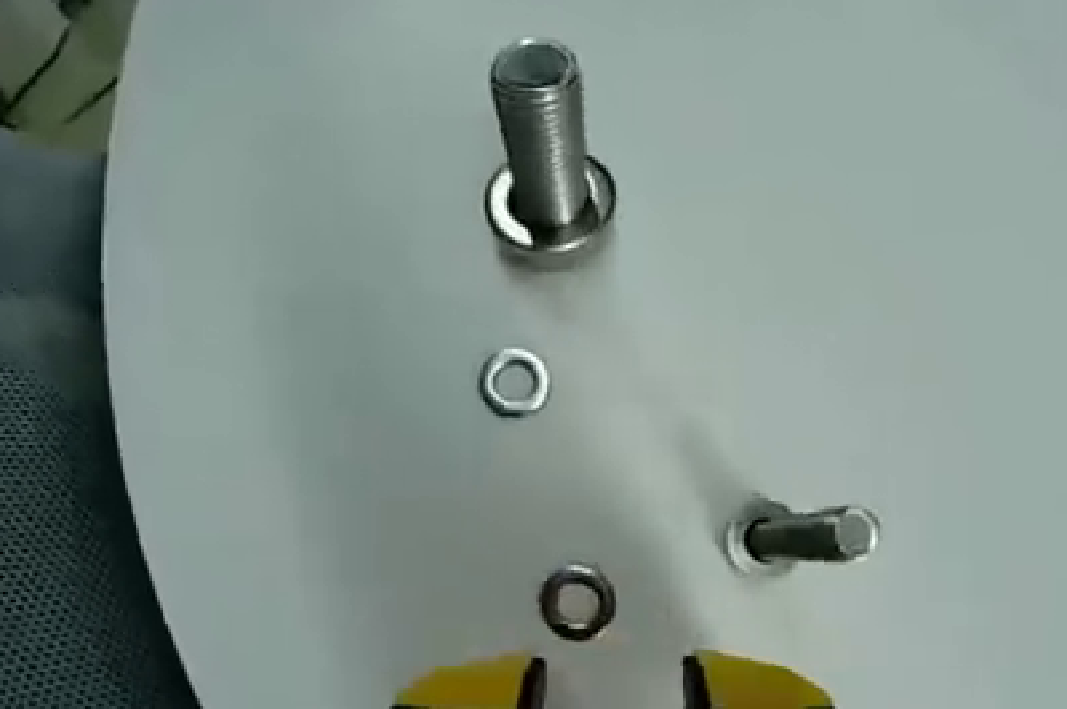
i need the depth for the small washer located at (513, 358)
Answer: ~15 centimetres
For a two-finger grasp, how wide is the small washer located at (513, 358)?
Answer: ~2 centimetres
